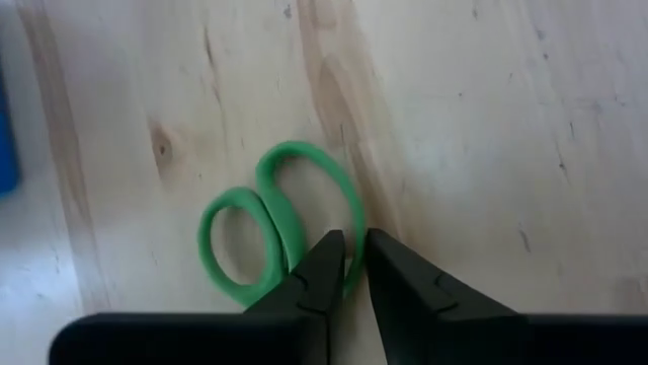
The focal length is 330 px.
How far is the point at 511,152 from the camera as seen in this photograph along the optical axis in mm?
91

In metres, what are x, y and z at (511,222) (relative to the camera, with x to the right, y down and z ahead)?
(0.051, 0.010, 0.090)

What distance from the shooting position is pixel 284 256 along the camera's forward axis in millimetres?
93

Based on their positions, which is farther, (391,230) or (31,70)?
(31,70)

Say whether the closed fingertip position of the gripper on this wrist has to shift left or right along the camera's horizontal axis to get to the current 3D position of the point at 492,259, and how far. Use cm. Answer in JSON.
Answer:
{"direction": "right", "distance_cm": 3.6}

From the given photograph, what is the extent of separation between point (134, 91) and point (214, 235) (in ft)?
0.170

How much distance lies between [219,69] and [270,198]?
43 millimetres

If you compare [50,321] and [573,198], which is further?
[50,321]

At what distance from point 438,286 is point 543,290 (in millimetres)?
43

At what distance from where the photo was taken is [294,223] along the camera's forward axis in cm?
9.2

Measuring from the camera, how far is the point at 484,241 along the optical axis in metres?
0.092

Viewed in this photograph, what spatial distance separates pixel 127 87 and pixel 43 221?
5.5 centimetres

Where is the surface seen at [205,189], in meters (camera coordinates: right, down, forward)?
(-0.036, 0.001, 0.098)

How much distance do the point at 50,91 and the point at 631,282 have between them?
7.34 inches

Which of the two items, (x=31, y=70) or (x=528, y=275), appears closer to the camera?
(x=528, y=275)

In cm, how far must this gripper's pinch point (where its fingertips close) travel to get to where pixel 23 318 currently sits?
11.7

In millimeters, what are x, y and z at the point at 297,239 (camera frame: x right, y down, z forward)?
(-8, 15, 91)

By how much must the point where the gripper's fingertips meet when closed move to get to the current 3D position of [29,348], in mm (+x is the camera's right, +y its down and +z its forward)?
(-112, 37, 2)

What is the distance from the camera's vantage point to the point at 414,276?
0.073 m

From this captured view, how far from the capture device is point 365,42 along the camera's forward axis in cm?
9.6

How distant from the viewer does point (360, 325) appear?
93 mm

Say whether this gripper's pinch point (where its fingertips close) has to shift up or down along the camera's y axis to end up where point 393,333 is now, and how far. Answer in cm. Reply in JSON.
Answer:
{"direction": "down", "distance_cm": 1.7}

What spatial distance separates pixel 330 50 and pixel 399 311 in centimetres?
7.4

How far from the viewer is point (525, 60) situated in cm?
9.0

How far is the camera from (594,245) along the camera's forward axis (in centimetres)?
8.7
